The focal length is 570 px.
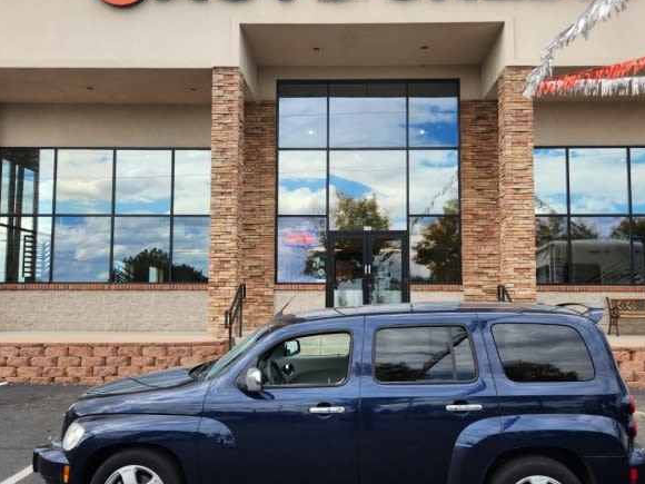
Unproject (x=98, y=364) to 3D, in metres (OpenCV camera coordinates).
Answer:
(-3.87, 2.12, 9.97)

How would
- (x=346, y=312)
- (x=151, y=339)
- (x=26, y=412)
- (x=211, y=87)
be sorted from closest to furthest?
1. (x=346, y=312)
2. (x=26, y=412)
3. (x=151, y=339)
4. (x=211, y=87)

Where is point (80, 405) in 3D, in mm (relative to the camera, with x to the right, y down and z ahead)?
(-1777, 1203, 4245)

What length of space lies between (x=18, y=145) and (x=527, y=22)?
12.2 m

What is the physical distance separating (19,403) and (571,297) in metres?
11.3

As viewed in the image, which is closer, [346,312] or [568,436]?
[568,436]

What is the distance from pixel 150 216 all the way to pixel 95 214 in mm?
1394

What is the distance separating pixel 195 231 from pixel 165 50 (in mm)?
4324

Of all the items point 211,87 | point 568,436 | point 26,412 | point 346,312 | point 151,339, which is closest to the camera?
point 568,436

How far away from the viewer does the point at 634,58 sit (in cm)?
1122

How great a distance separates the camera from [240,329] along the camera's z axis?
37.9 feet

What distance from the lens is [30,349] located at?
32.9ft

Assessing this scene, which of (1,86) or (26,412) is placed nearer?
(26,412)

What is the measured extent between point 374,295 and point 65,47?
27.7ft

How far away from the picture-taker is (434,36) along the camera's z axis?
39.6ft

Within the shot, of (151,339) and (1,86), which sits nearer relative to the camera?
(151,339)

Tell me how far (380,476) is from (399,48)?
10.7 m

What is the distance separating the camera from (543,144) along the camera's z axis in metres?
13.7

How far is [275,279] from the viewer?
1352 centimetres

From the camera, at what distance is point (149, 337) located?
10842 millimetres

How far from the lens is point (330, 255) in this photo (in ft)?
44.3

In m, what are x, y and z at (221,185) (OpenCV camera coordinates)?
(-2.02, -1.14, 11.57)

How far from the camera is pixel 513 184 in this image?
11.3 meters
